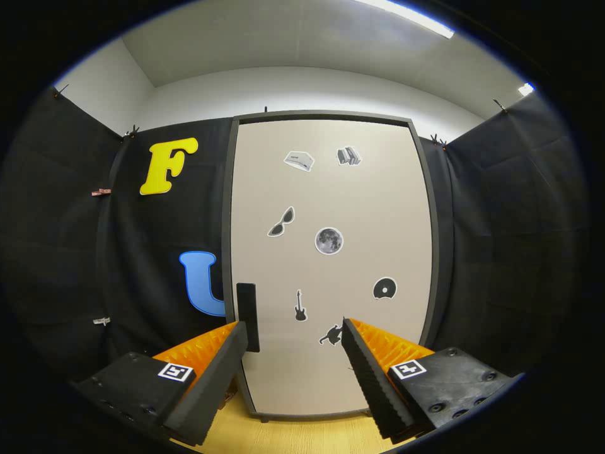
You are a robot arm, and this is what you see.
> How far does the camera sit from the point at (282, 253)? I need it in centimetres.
32.0cm
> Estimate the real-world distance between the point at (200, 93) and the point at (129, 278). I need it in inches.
57.4in
